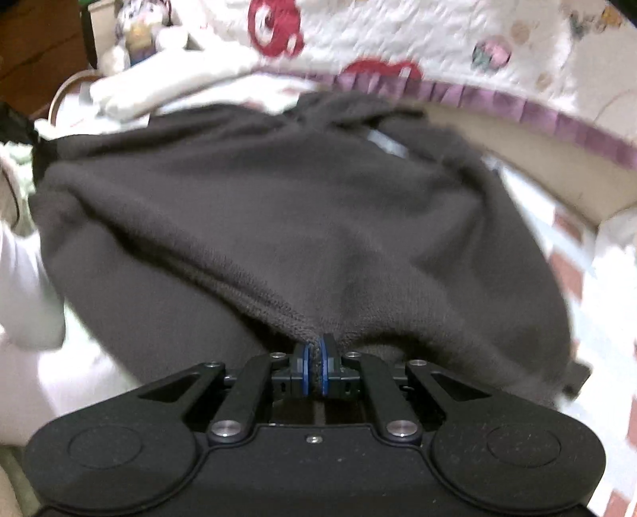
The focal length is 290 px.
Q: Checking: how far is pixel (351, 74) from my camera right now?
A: The depth is 52.3 cm.
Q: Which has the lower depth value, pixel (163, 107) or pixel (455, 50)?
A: I'd say pixel (455, 50).
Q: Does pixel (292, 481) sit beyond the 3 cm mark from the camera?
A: yes
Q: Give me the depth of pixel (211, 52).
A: 71.0 cm.
